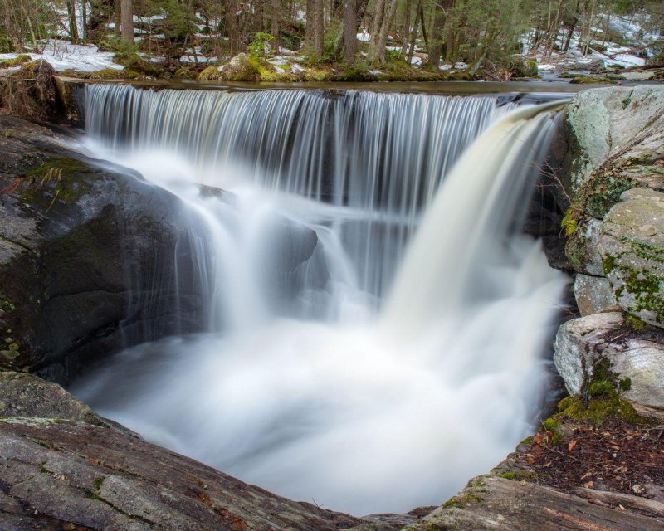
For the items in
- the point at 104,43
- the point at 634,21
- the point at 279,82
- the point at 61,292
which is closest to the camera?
the point at 61,292

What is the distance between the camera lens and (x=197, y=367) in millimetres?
5480

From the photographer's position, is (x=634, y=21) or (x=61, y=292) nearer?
(x=61, y=292)

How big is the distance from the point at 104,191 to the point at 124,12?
1488 centimetres

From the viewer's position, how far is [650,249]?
10.1 feet

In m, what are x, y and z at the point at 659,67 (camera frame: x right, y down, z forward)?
(10.82, -6.54, 15.43)

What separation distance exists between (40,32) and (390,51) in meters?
13.9

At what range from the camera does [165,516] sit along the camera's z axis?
65.8 inches

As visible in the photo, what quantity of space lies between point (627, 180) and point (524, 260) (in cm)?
241

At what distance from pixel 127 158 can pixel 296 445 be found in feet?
23.3

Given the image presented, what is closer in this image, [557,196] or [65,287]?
[65,287]

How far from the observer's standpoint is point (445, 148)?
7.14 metres

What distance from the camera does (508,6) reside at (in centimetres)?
1708

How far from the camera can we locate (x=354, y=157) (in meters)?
7.93

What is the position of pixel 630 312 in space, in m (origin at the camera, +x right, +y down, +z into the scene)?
(2.04, 0.32, 3.19)

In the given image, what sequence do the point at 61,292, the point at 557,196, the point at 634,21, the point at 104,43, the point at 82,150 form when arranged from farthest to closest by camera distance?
the point at 634,21, the point at 104,43, the point at 82,150, the point at 557,196, the point at 61,292

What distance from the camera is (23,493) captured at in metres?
1.62

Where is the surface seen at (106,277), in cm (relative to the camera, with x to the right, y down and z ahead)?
(-250, 13, 517)

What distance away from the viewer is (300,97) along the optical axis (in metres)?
8.35

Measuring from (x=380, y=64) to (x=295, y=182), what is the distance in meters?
8.91

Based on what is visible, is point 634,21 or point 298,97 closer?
point 298,97

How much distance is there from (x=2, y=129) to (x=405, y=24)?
58.9 feet

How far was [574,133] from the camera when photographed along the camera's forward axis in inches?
214
